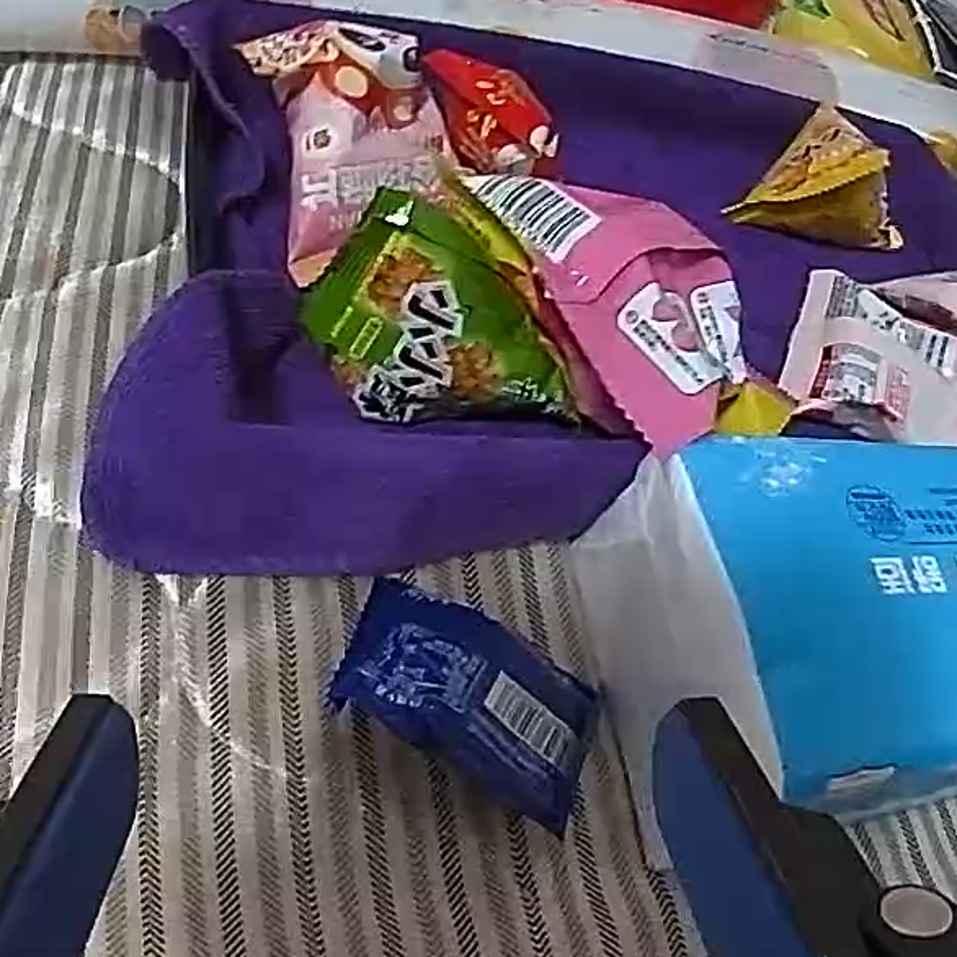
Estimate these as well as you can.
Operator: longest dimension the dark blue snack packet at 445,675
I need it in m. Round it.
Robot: I'd say 0.06 m.
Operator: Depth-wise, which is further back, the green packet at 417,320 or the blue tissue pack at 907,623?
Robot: The green packet is more distant.
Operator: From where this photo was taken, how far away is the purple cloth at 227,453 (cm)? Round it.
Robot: Looks like 21 cm.
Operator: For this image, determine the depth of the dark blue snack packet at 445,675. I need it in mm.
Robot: It's about 204 mm away.
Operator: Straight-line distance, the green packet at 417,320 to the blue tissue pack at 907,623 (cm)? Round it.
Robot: About 13 cm, straight-line.
